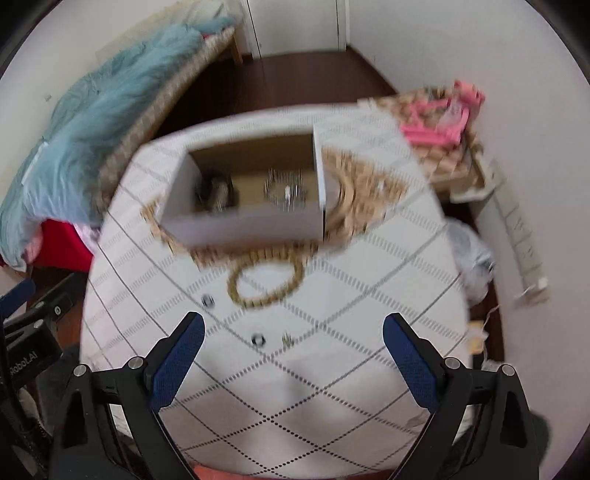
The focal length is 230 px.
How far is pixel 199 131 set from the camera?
0.393 m

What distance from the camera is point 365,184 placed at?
0.288m

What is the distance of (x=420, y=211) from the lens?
0.859 feet

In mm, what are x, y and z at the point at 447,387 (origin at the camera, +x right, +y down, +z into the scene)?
(53, 47, 54)

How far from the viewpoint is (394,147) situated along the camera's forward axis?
313mm

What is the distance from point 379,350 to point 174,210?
0.913 feet

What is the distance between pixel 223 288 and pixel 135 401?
208 mm

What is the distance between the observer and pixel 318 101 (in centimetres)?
113.6

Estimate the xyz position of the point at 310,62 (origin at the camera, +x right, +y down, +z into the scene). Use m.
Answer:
(0.149, -1.627, 1.461)

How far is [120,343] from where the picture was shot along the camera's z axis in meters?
0.231

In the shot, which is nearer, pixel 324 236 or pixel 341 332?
pixel 341 332

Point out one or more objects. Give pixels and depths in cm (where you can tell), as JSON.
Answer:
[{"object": "open white cardboard box", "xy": [243, 225], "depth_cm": 22.3}, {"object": "tan bead bracelet", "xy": [266, 283]}, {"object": "white bag", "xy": [468, 247], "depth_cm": 50.8}, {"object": "dark bracelet", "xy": [218, 190]}, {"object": "white quilted table", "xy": [332, 369], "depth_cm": 20.2}]

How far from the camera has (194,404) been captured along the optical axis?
196 millimetres

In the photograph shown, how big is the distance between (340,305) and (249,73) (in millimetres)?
2034

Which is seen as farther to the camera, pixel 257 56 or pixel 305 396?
pixel 257 56

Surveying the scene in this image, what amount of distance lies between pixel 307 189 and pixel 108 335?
14.24 inches

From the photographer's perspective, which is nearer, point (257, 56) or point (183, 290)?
point (183, 290)

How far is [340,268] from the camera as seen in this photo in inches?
9.63
